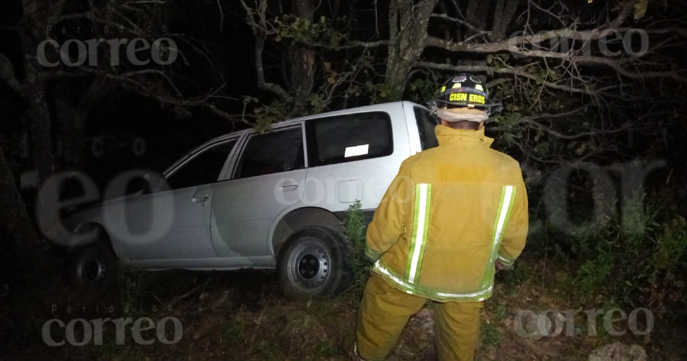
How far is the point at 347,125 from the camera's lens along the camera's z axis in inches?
180

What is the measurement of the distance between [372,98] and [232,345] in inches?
107

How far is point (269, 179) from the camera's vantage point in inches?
188

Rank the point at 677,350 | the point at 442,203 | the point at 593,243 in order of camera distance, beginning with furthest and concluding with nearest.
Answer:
the point at 593,243 > the point at 677,350 > the point at 442,203

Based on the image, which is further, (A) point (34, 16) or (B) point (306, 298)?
(A) point (34, 16)

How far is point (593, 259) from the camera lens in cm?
495

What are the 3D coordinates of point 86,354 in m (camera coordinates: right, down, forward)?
(-2.11, 1.43, 4.54)

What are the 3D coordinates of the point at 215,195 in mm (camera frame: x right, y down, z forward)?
(-1170, 139, 5055)

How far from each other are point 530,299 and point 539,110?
82.8 inches

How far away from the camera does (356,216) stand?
4.22 meters

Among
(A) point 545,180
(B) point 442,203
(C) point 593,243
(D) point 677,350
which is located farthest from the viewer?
(A) point 545,180

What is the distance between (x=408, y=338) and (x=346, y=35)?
3.19 meters

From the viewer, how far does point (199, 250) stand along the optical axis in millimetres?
5203

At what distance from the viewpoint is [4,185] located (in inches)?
234

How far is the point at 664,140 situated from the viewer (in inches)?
214

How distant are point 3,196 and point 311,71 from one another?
3604 mm

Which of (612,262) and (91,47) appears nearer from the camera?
(612,262)

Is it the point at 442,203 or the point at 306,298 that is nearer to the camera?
the point at 442,203

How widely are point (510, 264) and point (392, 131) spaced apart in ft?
5.21

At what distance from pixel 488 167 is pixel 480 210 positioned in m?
0.22

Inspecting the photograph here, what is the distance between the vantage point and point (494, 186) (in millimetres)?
2652

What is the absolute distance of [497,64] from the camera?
211 inches

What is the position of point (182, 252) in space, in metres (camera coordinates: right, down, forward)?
(-1.55, 0.69, 5.32)
